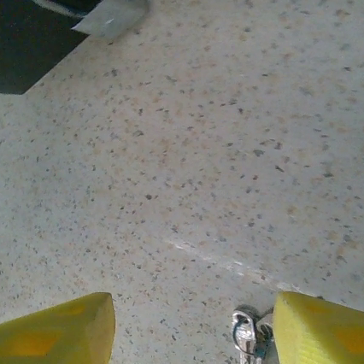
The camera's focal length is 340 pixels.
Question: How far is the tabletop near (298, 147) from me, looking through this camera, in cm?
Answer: 14.3 cm

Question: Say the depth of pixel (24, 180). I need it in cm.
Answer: 26.0 cm

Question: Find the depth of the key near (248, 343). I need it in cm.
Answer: 17.2 cm

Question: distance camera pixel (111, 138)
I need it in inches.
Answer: 8.0 in

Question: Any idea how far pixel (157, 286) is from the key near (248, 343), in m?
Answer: 0.061 m

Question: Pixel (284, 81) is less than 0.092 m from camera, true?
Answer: nope

